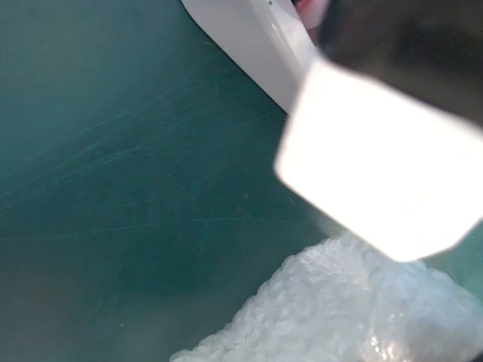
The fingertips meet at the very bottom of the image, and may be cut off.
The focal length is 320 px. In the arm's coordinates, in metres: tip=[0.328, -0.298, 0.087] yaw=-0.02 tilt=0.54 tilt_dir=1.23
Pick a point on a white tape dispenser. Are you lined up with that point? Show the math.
White tape dispenser: pixel (224, 9)
Spot straight below the gripper: (221, 284)
Gap right in the image ≈ -0.001 m
Gap up in the image ≈ 0.122 m
Image right, in the arm's axes = (cos(yaw), sin(yaw)) = (cos(-0.02), sin(-0.02)) = (1.000, -0.020)
Image up, in the arm's axes = (-sin(yaw), cos(yaw)) = (0.020, 1.000)
Move = gap right × image right + gap up × image up = -0.001 × (1.000, -0.020) + 0.122 × (0.020, 1.000) = (0.001, 0.122) m
New position = tip + move = (0.328, -0.298) + (0.001, 0.122) = (0.329, -0.176) m
Distance to move = √(0.001² + 0.122²) = 0.122 m
Lined up (within 0.02 m)? 0.122 ≥ 0.02, so no
